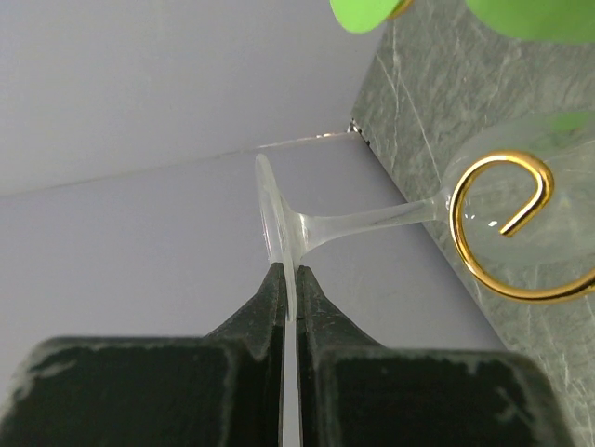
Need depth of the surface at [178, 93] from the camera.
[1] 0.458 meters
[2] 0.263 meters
[1]

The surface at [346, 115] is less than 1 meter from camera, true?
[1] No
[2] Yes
[2]

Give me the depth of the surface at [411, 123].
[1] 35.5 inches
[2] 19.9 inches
[2]

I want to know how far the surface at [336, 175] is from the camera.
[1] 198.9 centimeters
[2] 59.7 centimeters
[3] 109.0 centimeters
[2]

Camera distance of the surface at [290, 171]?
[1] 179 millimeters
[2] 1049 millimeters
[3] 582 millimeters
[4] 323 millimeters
[3]

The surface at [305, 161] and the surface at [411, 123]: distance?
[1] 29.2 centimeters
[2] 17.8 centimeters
[2]

